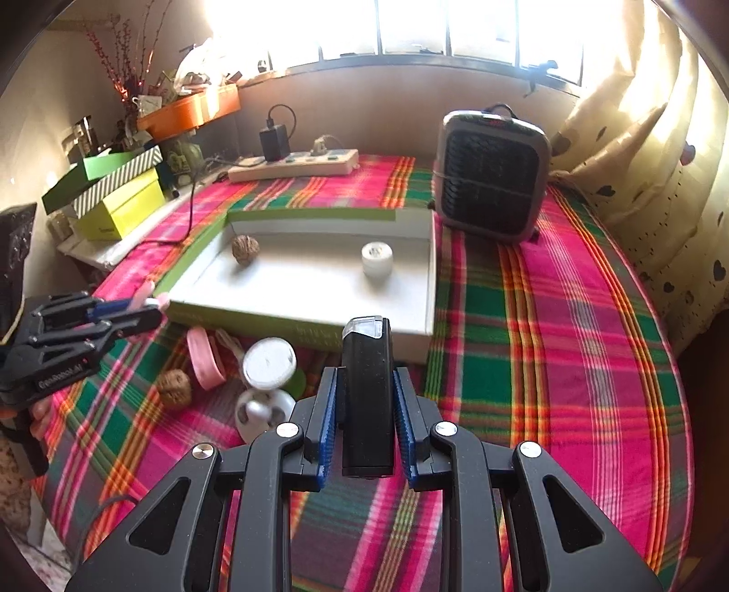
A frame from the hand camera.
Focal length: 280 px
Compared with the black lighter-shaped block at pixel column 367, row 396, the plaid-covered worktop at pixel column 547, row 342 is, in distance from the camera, farther.
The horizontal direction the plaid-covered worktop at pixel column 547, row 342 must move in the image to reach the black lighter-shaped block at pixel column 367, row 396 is left.
